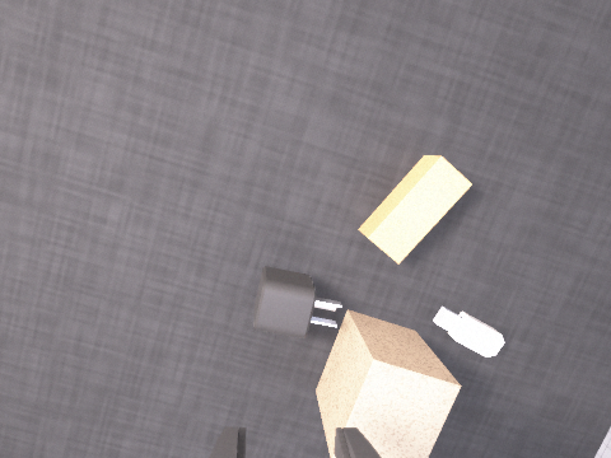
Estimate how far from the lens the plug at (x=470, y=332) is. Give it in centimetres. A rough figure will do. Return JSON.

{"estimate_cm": 28}

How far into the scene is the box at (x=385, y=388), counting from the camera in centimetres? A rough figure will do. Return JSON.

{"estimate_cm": 22}

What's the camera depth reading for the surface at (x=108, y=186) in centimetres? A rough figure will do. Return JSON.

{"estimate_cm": 25}

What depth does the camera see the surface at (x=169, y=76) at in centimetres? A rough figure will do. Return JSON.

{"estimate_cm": 24}

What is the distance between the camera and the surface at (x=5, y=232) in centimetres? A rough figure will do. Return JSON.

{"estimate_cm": 25}

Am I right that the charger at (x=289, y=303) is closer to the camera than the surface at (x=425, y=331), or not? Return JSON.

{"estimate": true}

